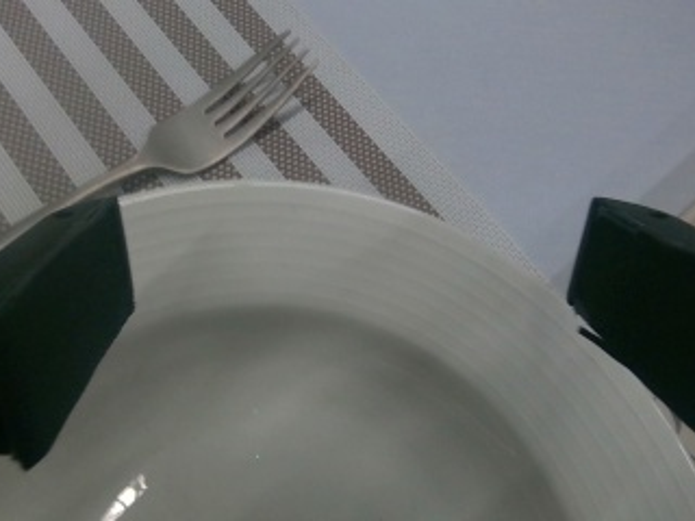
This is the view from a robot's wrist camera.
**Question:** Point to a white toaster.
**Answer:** I can't find the white toaster in this picture.

**Question:** From where the camera stands, is the plate at pixel (383,359) or the spot at pixel (22,131) closer?
**Answer:** Should be the plate at pixel (383,359).

**Question:** Give the pixel coordinates of a fork.
**Answer:** (220,103)

